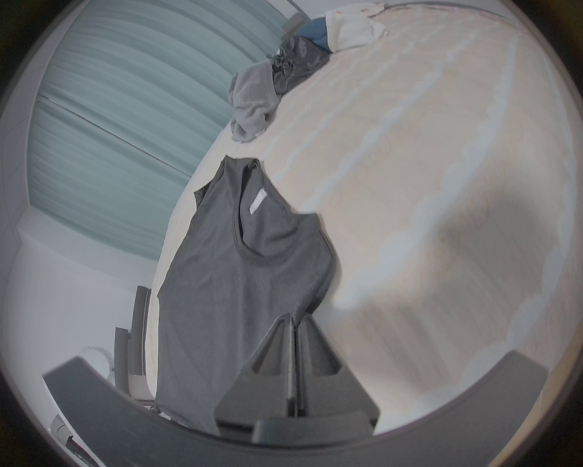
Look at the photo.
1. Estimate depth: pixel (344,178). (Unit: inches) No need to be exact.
5 inches
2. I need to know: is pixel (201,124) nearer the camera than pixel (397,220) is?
nope
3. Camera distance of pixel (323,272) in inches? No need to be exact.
4 inches
